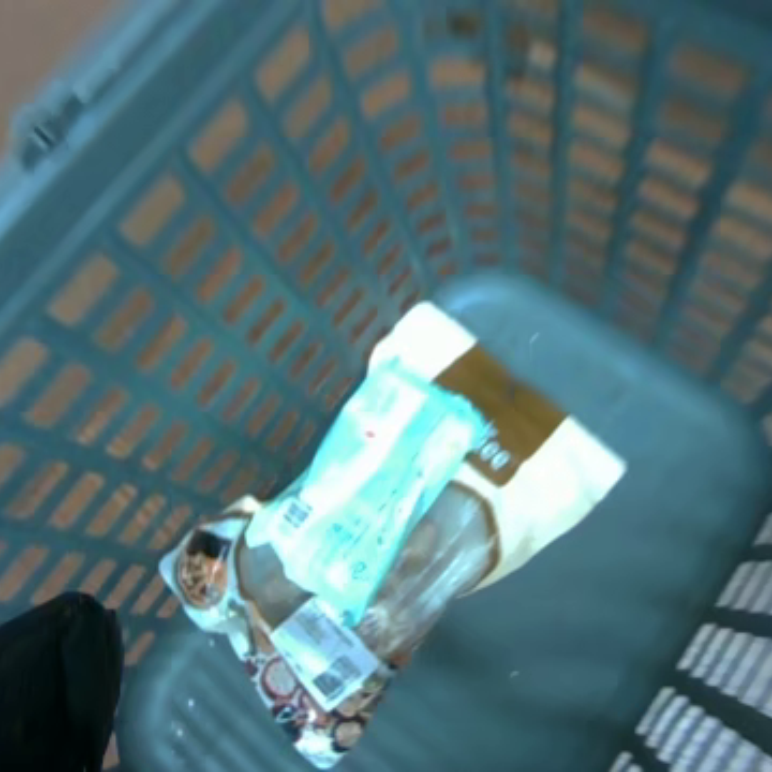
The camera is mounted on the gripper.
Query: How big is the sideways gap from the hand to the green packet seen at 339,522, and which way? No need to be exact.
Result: left by 5 centimeters
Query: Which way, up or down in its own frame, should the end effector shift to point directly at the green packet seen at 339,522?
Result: down
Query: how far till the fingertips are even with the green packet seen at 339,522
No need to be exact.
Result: 21 centimeters
